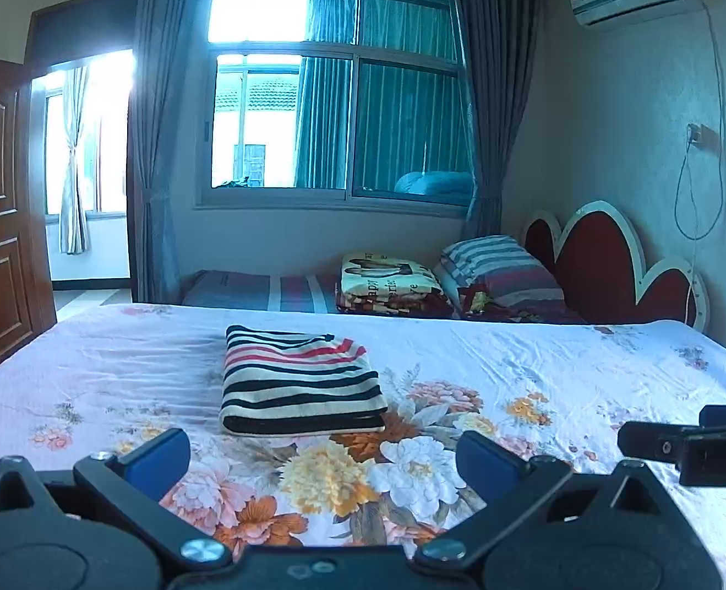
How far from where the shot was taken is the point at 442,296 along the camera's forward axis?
1.786 meters

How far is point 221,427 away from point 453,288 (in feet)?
5.688

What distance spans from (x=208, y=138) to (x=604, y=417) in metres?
2.241

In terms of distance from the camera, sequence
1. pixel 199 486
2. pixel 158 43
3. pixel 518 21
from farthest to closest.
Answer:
pixel 518 21 → pixel 158 43 → pixel 199 486

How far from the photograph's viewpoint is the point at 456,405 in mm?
595

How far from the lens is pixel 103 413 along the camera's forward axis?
1.501ft

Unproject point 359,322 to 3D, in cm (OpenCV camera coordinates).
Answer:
(-0.9, 6.1, 91.2)

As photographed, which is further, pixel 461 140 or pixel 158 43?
pixel 461 140

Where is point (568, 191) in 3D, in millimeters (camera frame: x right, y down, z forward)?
(1220, -632, 2152)

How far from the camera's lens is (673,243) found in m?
1.385

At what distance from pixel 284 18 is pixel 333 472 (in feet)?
8.177

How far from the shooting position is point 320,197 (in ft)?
7.501

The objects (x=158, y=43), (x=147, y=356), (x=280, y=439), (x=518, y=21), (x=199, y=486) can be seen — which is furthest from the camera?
(x=518, y=21)

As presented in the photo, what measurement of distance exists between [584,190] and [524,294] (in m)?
0.792

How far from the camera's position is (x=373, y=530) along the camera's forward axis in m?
0.336

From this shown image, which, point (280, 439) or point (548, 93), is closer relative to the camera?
point (280, 439)

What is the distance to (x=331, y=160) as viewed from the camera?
7.852ft

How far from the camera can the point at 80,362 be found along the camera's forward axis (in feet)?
1.873

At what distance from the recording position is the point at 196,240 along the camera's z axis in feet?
7.047

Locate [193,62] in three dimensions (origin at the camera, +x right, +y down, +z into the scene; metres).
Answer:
(-0.902, -1.329, 1.871)

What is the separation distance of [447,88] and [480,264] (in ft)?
4.088

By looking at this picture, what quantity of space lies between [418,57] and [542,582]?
102.33 inches

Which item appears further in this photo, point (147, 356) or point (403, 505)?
point (147, 356)
